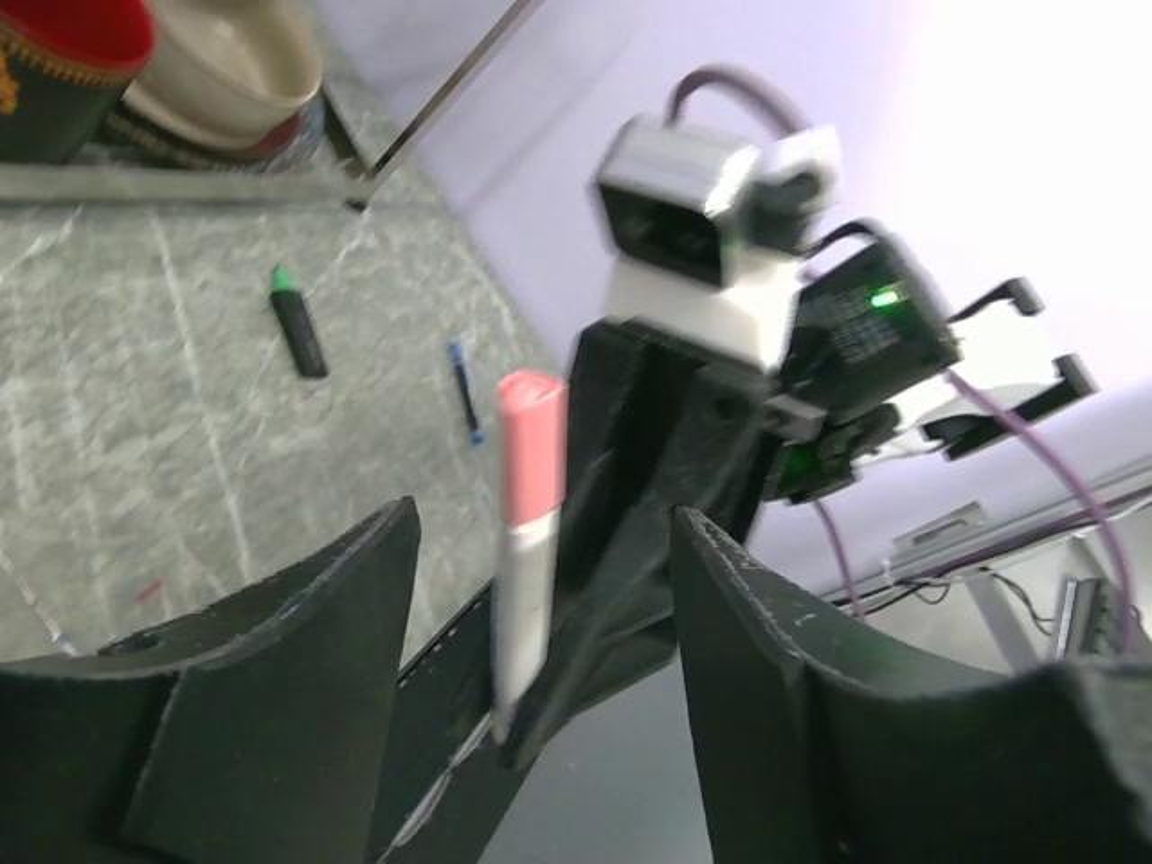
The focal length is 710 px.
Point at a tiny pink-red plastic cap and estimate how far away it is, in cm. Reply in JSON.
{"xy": [533, 396], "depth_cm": 13.2}
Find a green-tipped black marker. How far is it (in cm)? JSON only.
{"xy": [290, 305], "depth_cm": 54.2}
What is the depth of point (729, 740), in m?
0.091
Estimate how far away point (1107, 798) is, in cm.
3.2
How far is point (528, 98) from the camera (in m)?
0.817
